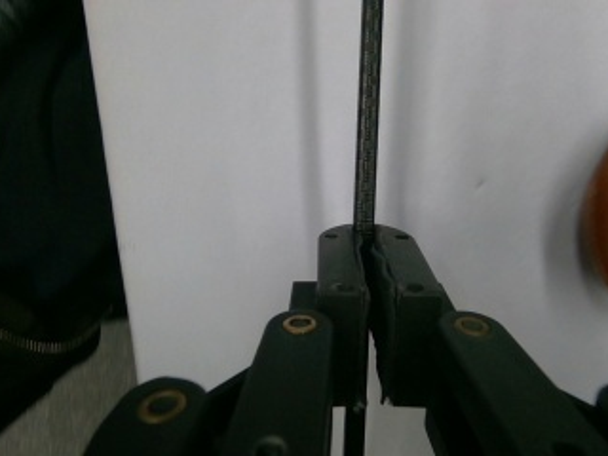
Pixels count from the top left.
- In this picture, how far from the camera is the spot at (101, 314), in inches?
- The camera is 10.0 in from the spot at (101, 314).
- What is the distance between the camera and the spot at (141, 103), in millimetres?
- Around 133 mm.
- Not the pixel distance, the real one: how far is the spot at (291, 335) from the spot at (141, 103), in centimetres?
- It comes to 10.1 cm.
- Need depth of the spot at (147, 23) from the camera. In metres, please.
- 0.133 m, roughly.
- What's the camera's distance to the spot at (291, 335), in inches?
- 2.6 in from the camera.
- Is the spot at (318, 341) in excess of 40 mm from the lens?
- yes
